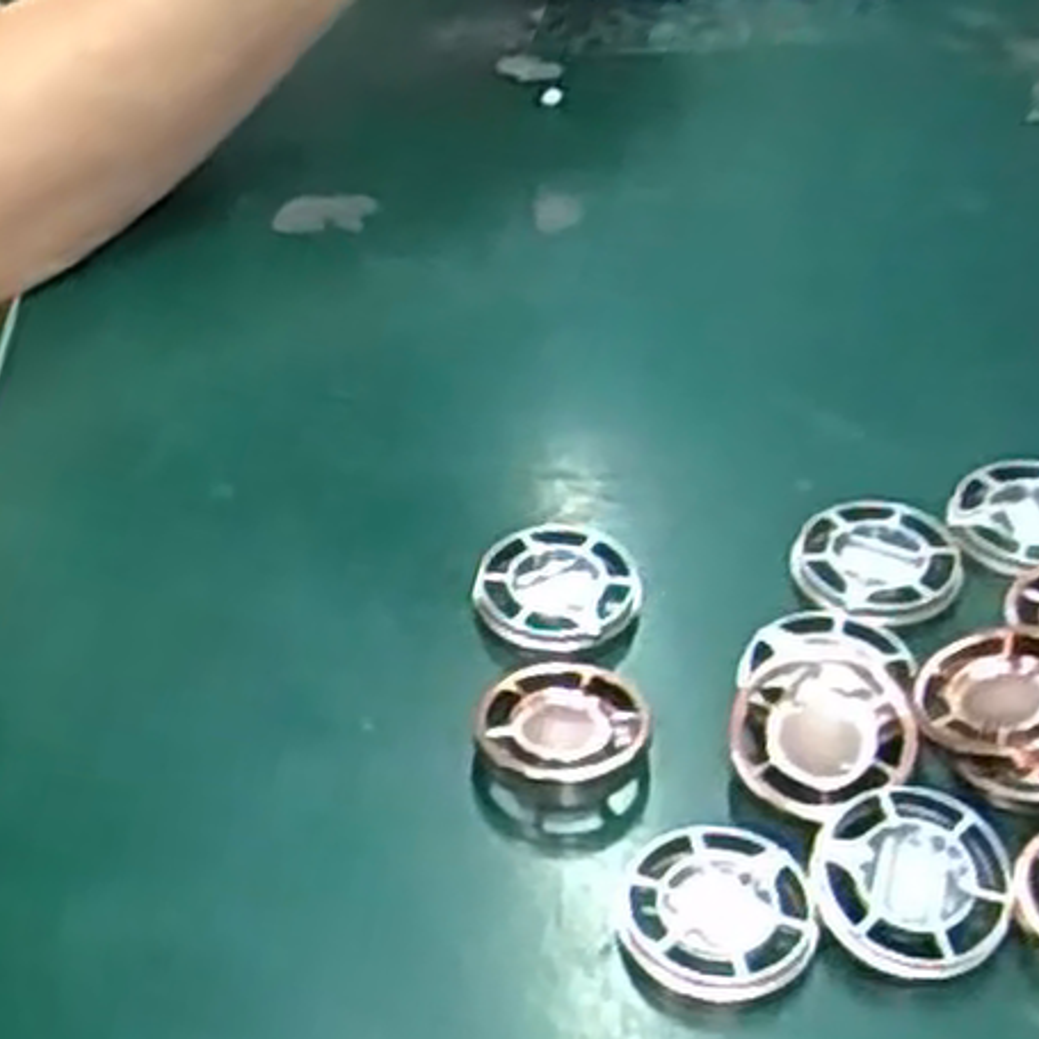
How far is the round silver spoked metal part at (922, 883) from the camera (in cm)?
36.1
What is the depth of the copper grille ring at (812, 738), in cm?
38.8
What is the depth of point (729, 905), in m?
0.360
